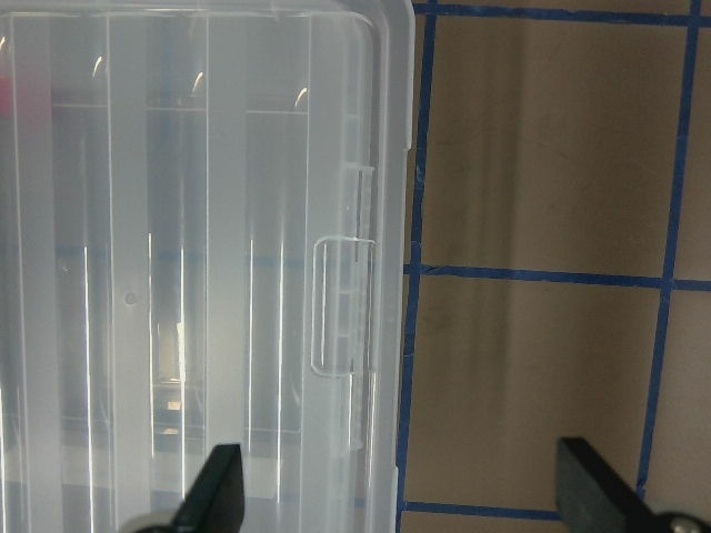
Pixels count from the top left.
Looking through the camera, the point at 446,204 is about 19.0in away.
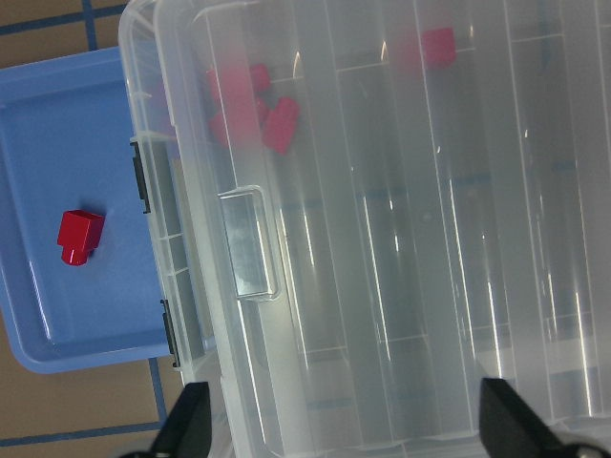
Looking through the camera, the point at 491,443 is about 5.5in away.
